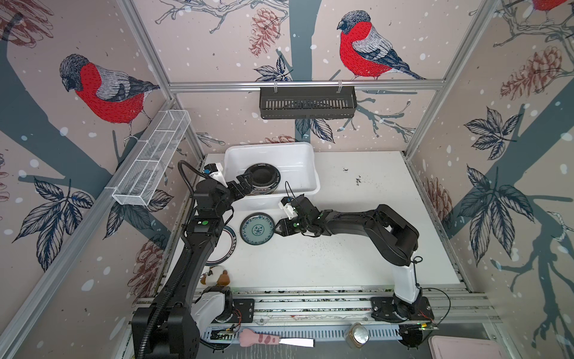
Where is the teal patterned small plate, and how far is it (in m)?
(257, 228), 0.951 m
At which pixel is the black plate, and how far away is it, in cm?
(267, 172), 111.4 cm
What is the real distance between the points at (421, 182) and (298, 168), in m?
0.667
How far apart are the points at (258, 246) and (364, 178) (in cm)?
63.3
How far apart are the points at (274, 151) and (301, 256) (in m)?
0.605
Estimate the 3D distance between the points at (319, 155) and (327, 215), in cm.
60.3
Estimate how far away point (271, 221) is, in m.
0.960
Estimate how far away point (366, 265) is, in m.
0.844
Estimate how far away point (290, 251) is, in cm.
87.9
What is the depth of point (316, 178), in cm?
95.0
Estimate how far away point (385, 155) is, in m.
1.247
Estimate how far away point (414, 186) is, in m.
1.107
